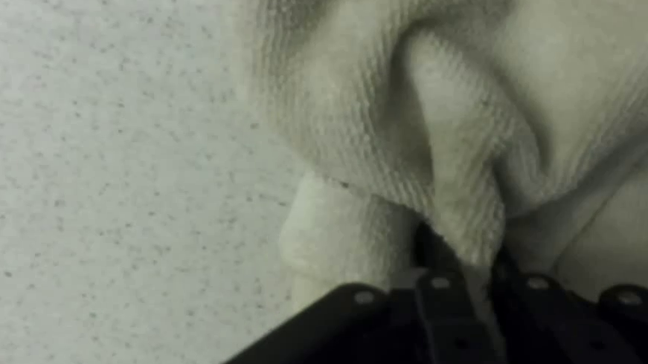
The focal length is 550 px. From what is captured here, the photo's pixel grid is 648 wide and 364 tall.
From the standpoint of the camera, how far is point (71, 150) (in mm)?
185

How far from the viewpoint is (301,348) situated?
0.103 meters

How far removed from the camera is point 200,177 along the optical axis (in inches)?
7.10

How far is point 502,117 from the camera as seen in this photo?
0.135 m

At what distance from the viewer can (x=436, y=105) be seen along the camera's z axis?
5.53 inches

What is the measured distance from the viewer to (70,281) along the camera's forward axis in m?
0.204

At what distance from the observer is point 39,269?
204 mm

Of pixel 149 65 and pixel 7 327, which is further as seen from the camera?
pixel 7 327

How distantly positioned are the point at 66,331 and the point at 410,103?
0.159 metres

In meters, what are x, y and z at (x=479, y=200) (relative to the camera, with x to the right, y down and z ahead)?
(0.040, 0.005, 0.138)

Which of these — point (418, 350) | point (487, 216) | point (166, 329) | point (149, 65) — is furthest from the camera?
point (166, 329)

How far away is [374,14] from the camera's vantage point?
139 millimetres

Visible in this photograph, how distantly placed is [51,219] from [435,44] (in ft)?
0.473

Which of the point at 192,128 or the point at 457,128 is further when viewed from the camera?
the point at 192,128

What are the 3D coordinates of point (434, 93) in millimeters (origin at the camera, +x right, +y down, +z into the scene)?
(28, -23, 140)

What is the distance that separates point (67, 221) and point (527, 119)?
0.510 feet

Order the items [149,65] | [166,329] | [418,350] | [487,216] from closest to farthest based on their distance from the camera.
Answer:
[418,350], [487,216], [149,65], [166,329]

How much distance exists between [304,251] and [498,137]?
0.064 metres

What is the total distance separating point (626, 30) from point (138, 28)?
13.5cm

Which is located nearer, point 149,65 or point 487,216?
point 487,216

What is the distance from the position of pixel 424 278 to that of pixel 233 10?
87 mm

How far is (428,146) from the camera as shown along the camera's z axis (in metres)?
0.146

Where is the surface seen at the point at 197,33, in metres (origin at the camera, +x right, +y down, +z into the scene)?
(-0.037, -0.044, 0.164)
